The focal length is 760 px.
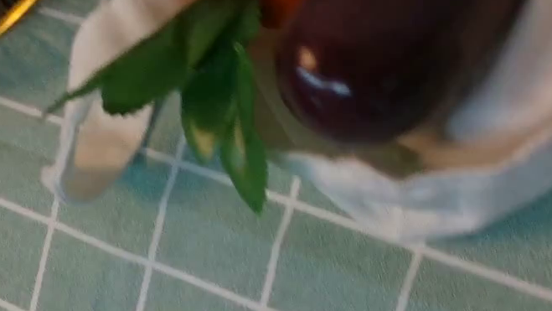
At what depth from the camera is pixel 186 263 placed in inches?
12.07

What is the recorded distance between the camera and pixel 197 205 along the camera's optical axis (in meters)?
0.304

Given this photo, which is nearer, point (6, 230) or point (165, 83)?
point (165, 83)

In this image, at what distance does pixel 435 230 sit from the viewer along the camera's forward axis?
237 millimetres

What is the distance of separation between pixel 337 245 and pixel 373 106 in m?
0.090

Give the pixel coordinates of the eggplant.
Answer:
(402,41)

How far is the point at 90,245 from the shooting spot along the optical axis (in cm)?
32.8

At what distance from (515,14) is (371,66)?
0.165 feet

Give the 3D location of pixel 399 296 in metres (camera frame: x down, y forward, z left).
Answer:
(0.051, 0.271, -0.045)

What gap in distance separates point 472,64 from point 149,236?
15.7cm

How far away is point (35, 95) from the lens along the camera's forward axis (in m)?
0.350

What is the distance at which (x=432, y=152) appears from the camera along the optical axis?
0.237 meters

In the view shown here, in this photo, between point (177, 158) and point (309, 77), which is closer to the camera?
point (309, 77)

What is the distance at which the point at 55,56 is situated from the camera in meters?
0.345

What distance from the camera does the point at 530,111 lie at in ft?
0.720

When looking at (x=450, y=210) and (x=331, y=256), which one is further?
(x=331, y=256)

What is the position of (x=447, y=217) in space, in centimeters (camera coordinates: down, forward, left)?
(1.9, 23.2, -5.3)

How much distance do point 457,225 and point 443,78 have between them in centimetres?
4.9
